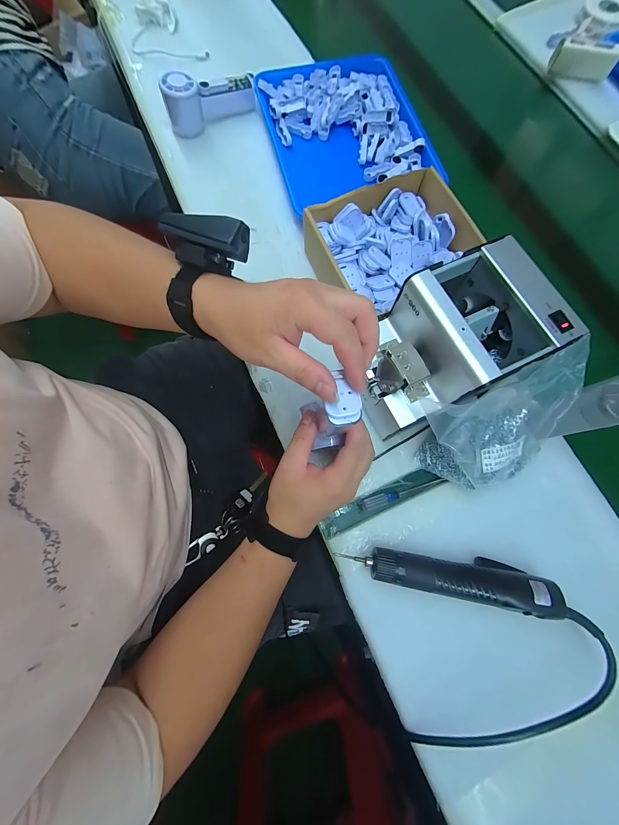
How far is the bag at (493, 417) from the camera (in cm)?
30.7
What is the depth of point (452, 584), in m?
0.298
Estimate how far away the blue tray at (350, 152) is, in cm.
49.2
